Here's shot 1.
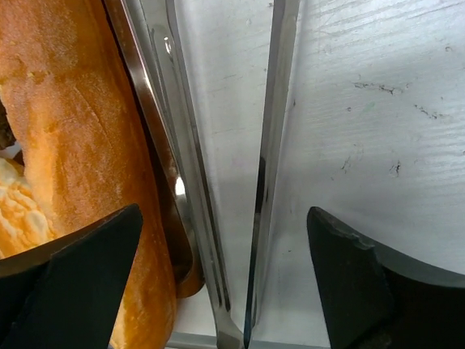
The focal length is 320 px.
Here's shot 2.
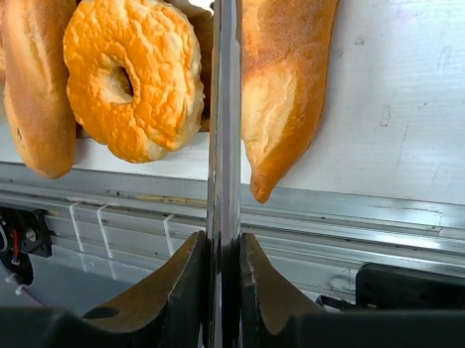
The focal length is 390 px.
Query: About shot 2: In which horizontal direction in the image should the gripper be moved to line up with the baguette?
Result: left
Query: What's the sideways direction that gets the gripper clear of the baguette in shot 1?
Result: right
